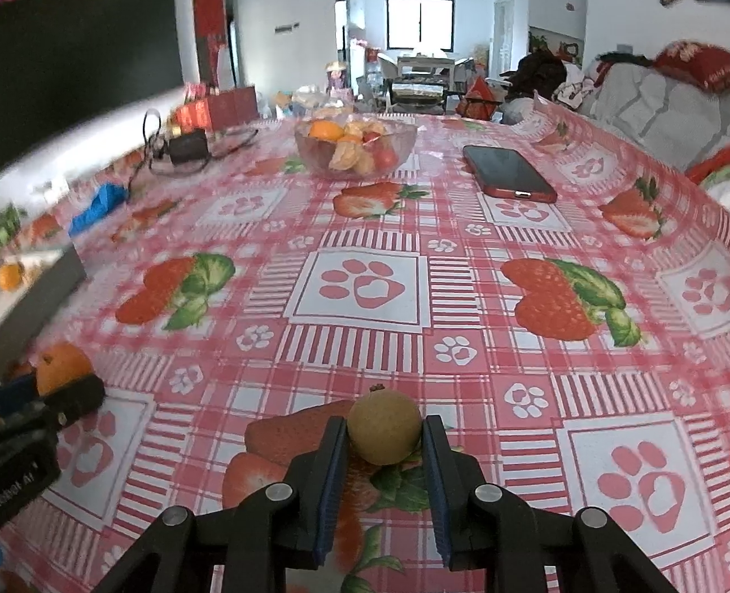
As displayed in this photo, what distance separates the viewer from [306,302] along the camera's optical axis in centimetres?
18.7

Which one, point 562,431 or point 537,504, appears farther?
point 562,431

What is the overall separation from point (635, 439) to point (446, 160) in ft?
1.17

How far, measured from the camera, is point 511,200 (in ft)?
0.97

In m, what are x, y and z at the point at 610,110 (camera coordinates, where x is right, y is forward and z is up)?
(1.548, 1.618, 1.287)

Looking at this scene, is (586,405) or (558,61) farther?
(558,61)

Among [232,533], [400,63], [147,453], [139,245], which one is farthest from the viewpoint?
[400,63]

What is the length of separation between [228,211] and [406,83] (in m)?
0.91

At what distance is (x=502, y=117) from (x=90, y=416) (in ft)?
8.96

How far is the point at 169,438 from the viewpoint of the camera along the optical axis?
0.12 meters

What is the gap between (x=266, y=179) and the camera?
0.36m

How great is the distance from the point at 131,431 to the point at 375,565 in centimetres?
12.1

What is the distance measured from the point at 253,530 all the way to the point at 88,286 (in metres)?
0.28

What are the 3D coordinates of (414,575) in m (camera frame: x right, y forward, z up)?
(0.014, 0.082, -0.086)

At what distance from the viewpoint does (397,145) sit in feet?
1.01

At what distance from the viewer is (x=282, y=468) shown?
113mm

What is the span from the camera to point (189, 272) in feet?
0.73

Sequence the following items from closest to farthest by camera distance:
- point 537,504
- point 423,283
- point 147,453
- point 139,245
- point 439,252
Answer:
1. point 537,504
2. point 147,453
3. point 423,283
4. point 439,252
5. point 139,245

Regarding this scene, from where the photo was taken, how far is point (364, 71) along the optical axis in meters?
5.02

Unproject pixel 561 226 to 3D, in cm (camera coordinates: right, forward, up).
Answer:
(16.2, 25.5, 6.3)

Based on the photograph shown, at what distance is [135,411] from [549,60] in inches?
121.16

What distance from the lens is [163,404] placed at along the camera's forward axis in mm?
137

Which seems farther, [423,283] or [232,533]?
[423,283]
